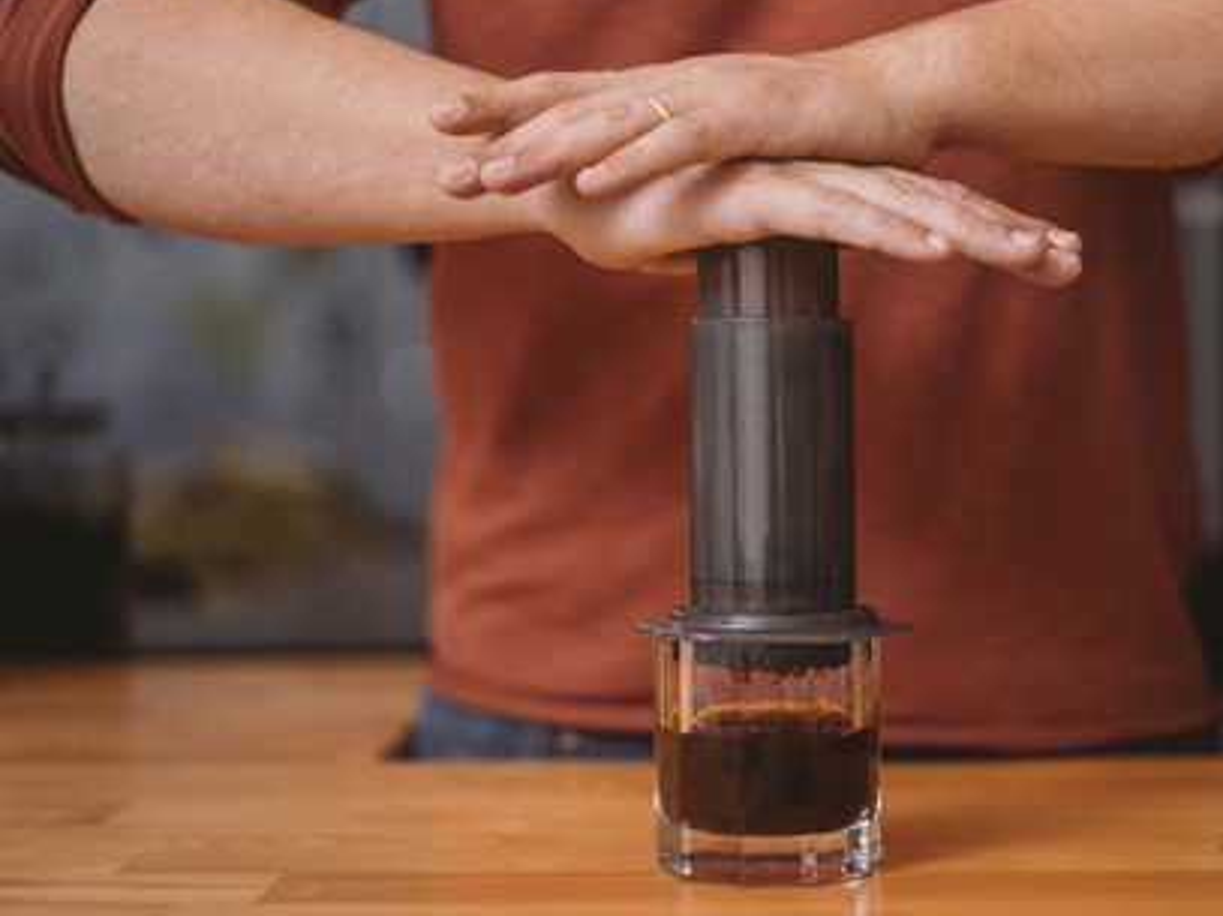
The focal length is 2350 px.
[INFO] Euclidean the glass cup located at <767, 761>–the surface at <425, 148>: 308 millimeters
[INFO] estimated depth of the glass cup: 894 millimeters
[INFO] more distant of the surface at <1116, 400> / the surface at <344, 46>: the surface at <1116, 400>
[INFO] the surface at <425, 148> camera depth: 1010 millimeters
[INFO] viewer distance to the surface at <557, 208>: 983 millimeters
[INFO] distance the surface at <1116, 400> to the surface at <557, 208>: 373 millimeters
